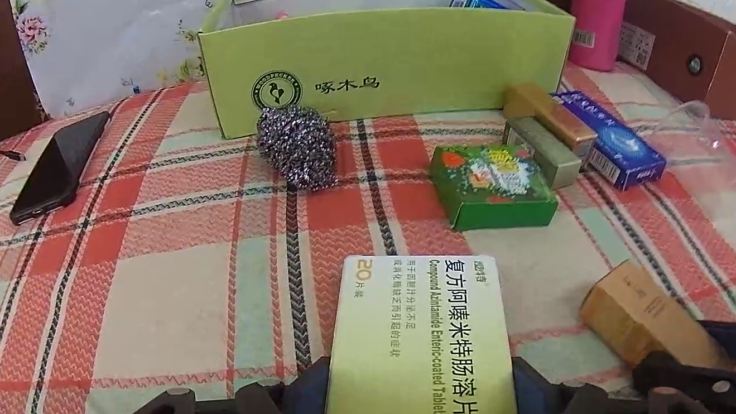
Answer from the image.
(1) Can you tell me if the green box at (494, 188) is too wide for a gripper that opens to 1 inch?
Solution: yes
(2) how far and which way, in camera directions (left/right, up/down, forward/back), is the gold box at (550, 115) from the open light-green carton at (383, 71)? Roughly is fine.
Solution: right: 5 inches / down: 1 inch / forward: 0 inches
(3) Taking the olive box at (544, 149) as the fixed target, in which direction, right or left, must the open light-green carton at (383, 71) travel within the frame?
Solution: right
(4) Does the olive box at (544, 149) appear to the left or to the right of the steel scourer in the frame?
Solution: right
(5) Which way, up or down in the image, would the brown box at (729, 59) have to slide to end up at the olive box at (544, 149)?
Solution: down
